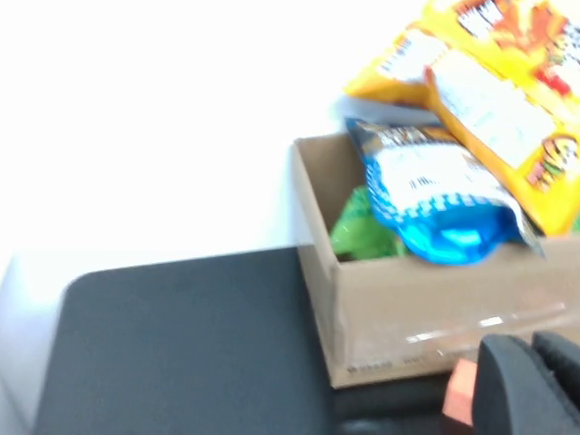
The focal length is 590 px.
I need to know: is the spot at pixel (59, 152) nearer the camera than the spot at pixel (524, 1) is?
nope

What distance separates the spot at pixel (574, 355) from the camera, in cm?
9.9 centimetres

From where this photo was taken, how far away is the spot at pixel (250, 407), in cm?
53.0 centimetres

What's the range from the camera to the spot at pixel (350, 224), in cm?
52.5 centimetres

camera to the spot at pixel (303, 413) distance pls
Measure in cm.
52.1 centimetres

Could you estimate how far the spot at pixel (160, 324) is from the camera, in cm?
62.2 centimetres

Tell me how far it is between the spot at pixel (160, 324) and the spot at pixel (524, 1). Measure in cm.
45.4 centimetres

